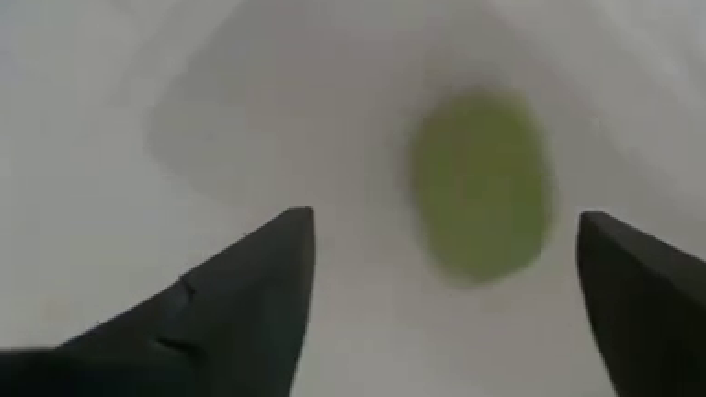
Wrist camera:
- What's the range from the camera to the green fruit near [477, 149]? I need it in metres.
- About 0.204m from the camera.
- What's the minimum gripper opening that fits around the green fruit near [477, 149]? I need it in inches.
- Probably around 1.8in.
